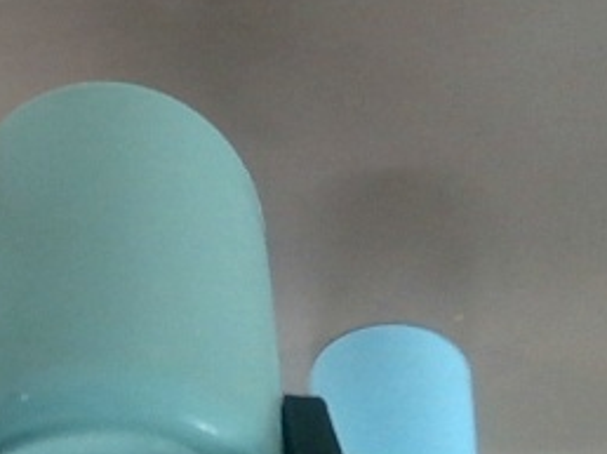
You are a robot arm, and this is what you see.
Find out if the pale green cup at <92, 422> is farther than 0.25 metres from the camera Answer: No.
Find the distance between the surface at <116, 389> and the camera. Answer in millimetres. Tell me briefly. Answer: In this image, the depth of the surface at <116, 389> is roughly 130 millimetres.
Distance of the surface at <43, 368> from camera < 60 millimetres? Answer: No.
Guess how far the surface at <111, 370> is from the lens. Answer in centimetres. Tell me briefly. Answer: The z-distance from the camera to the surface at <111, 370> is 13.2 centimetres.
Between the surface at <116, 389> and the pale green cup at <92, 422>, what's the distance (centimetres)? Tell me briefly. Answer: Straight-line distance, the surface at <116, 389> to the pale green cup at <92, 422>: 0.5 centimetres.
